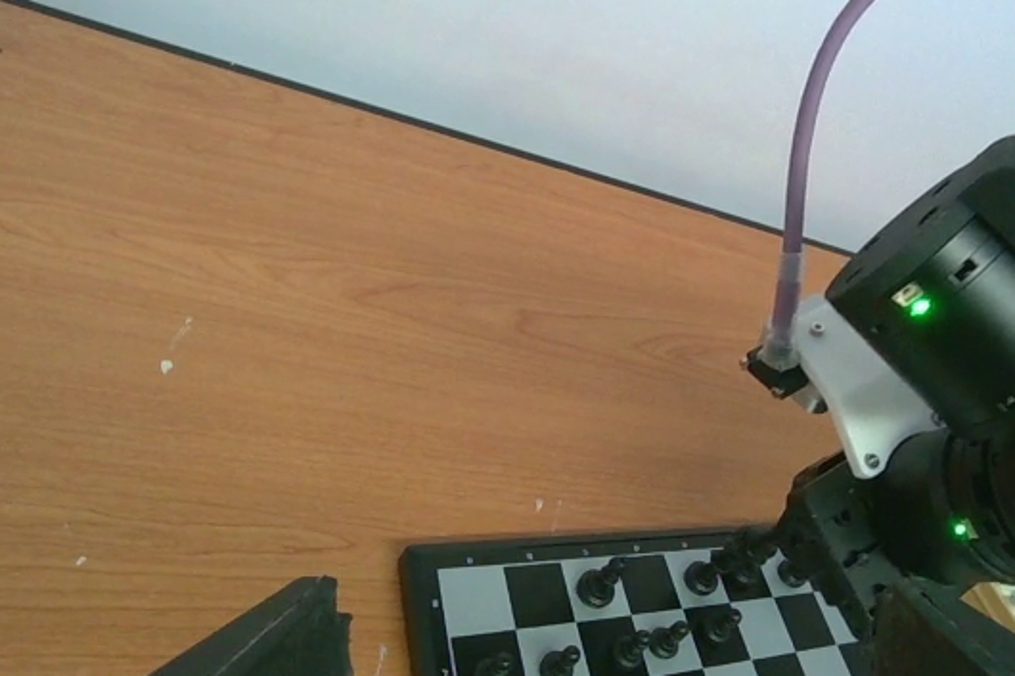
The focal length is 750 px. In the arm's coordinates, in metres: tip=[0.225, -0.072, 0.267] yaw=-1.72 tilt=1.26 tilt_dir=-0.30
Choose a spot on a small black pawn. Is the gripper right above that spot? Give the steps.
Small black pawn: at (560, 663)
Going straight down, the gripper lands: below the picture
Gap right in the picture ≈ 0.080 m
Gap up in the picture ≈ 0.101 m
Picture right, in the arm's axes = (cos(yaw), sin(yaw)) = (cos(-1.72), sin(-1.72)) = (-0.149, -0.989)
Picture up, in the arm's axes = (-sin(yaw), cos(yaw)) = (0.989, -0.149)
Move = gap right × picture right + gap up × picture up = 0.080 × (-0.149, -0.989) + 0.101 × (0.989, -0.149) = (0.088, -0.094) m
Goal = tip + move = (0.225, -0.072) + (0.088, -0.094) = (0.313, -0.166) m
Length of the move = √(0.088² + (-0.094)²) = 0.129 m
Lined up (within 0.02 m)? 0.129 ≥ 0.02, so no
